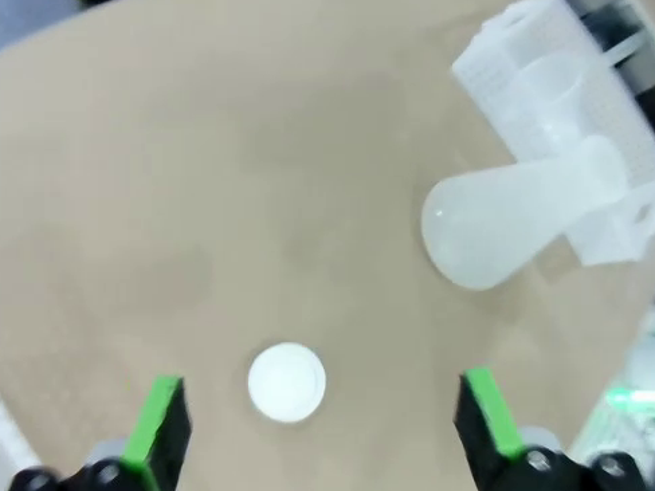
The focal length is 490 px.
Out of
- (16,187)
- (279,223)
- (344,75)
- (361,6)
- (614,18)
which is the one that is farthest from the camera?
(614,18)

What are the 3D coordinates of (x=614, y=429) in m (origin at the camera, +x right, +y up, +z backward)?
(0.466, -0.298, -0.654)

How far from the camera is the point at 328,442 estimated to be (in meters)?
0.33

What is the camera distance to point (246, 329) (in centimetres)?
32.6

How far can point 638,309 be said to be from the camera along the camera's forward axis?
532 millimetres

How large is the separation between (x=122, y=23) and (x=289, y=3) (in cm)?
15.8

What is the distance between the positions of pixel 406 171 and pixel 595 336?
29.1 centimetres

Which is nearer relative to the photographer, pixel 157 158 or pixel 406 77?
pixel 157 158

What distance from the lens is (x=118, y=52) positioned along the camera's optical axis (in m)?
0.34

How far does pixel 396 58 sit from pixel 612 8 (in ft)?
6.73

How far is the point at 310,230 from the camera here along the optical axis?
36.7 cm

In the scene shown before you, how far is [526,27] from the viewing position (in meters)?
0.55

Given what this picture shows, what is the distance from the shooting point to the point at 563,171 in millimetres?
298

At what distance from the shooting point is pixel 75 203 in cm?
29.7

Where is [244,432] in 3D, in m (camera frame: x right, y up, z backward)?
(-0.055, -0.125, -0.306)

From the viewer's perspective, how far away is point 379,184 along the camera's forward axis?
15.96 inches

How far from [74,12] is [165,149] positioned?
49.37 inches

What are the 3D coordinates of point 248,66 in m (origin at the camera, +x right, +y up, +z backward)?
(-0.065, 0.149, -0.382)

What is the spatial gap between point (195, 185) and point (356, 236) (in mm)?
130

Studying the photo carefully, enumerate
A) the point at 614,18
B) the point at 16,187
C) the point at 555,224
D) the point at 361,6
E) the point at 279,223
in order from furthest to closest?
the point at 614,18 > the point at 361,6 > the point at 279,223 > the point at 555,224 > the point at 16,187

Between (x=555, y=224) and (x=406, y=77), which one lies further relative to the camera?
(x=406, y=77)

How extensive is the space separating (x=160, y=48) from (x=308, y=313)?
9.43 inches

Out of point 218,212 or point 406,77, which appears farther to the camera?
point 406,77
